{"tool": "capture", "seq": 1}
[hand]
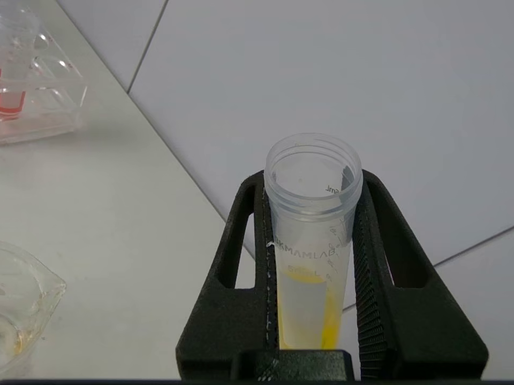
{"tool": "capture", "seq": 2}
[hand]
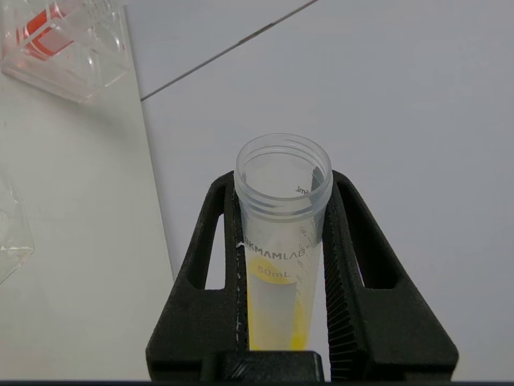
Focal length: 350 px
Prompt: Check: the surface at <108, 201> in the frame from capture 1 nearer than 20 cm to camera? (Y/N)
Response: N

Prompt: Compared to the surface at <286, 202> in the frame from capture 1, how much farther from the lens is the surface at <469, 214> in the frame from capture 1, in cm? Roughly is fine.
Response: 18 cm

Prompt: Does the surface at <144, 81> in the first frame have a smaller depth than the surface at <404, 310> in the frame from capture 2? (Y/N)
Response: N

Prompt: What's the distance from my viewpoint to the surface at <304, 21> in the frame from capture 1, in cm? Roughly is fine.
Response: 31 cm

